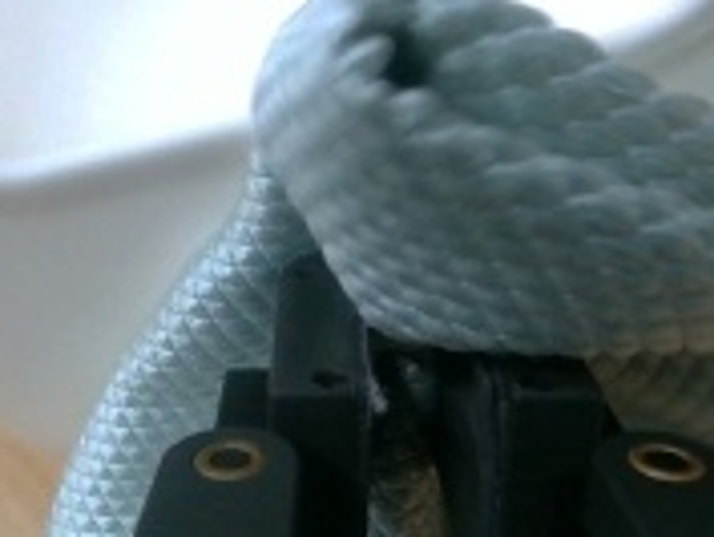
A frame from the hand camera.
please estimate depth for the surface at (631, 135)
~8.5 cm
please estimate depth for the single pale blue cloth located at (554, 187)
~8.2 cm
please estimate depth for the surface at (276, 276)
~9.9 cm
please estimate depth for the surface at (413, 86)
~8.4 cm
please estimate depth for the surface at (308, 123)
~8.4 cm
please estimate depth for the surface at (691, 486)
~7.2 cm
